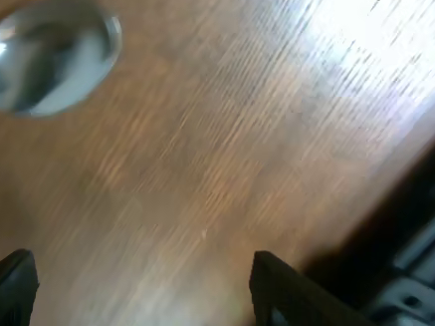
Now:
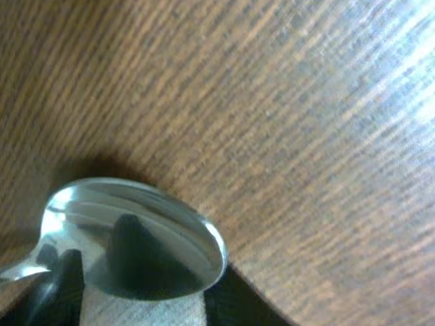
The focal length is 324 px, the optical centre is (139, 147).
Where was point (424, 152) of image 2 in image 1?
out of view
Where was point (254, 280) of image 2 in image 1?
[117, 71]
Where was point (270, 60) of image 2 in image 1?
out of view
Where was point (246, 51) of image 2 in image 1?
out of view
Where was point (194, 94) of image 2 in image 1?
out of view
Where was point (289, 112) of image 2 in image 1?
out of view
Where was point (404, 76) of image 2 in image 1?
out of view
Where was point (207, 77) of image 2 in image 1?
out of view
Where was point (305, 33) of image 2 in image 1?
out of view
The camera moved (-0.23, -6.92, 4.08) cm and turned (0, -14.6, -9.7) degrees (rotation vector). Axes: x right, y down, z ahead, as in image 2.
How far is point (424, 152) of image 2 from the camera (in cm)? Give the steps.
Same point in image 1: out of view, so can't triangulate
Depth by eye ≈ 7.1 cm
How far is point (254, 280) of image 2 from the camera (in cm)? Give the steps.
Same point in image 1: (117, 71)
Lens distortion: small
With the camera's turn undone = (117, 71) rotated by (0, 14.6, 9.7) degrees = (213, 74)
Disparity in y = 74 - 280 = -206 px
Pixels from centre = 74 - 147 = -73 px
Depth = (focal length × move down - pixels from centre × move ahead) / disparity = (324 × (-6.92) - (-73) × 4.08) / (-206) = (-2242.08 - (-297.84)) / (-206) = -1944.24 / (-206) = 9.4 cm
